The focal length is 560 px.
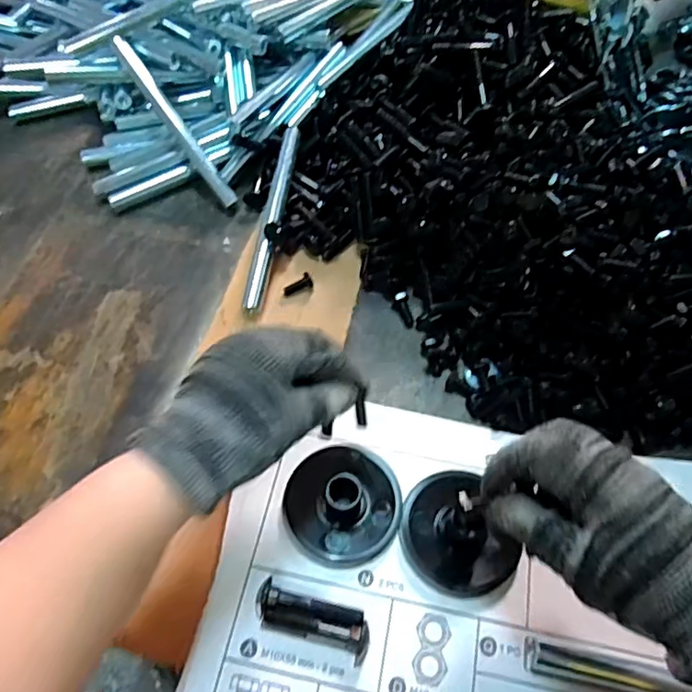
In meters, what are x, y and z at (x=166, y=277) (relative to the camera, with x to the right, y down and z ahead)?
(-0.149, -0.057, 0.467)

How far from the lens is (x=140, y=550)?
238 millimetres

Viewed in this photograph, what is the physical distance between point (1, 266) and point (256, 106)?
26.0cm

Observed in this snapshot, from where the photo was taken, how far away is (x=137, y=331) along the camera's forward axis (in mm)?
439

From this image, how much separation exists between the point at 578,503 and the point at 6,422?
1.232 feet

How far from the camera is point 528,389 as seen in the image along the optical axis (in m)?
0.39

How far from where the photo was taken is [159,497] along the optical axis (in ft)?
0.80

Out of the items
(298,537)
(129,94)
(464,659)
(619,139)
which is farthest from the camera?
(129,94)

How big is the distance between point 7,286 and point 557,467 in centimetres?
44.2

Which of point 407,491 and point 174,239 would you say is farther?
point 174,239

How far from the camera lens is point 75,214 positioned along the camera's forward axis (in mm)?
505

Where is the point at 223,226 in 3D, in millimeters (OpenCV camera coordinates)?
(-108, -105, 497)

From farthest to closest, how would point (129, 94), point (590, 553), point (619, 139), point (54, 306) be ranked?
point (129, 94)
point (54, 306)
point (619, 139)
point (590, 553)

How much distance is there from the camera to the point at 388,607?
0.32 meters

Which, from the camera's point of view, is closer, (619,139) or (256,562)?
(256,562)

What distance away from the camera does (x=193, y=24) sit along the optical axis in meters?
0.52

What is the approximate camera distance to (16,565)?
0.729 ft

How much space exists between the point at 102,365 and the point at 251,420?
215 mm

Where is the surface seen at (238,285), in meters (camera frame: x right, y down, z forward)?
(-0.087, -0.049, 0.455)

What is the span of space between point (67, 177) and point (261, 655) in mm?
454

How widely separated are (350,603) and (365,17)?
0.53m

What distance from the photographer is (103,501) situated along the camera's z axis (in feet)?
0.78

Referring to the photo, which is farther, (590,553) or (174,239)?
(174,239)
